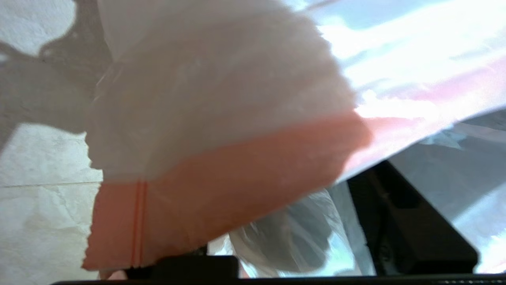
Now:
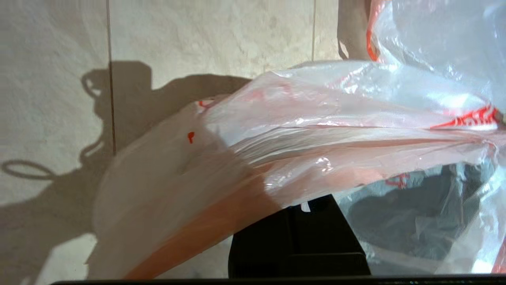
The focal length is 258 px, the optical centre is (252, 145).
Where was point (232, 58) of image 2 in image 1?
out of view
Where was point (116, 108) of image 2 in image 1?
out of view
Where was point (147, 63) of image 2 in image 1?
out of view
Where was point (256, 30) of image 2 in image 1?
out of view
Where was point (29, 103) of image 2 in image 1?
out of view
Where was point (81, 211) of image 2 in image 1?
[73, 64]
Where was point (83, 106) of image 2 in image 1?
out of view
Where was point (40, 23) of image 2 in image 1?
out of view
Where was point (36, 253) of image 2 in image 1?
[22, 106]
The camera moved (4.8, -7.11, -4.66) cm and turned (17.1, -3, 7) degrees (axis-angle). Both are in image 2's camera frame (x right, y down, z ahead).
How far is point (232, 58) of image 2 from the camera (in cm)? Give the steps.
In image 1: out of view, so can't triangulate
Depth ~ 39.4 cm
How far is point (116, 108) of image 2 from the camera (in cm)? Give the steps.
In image 1: out of view, so can't triangulate
Depth ~ 35.8 cm
